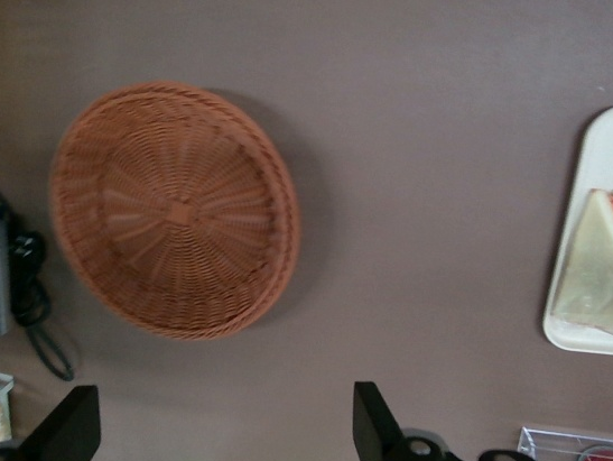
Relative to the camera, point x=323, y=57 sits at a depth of 45.5 cm.
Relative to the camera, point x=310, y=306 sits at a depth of 54.1 cm.
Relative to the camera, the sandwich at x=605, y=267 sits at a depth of 45.3 cm.
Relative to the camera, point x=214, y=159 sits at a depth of 48.6 cm.
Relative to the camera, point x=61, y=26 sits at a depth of 48.5 cm.
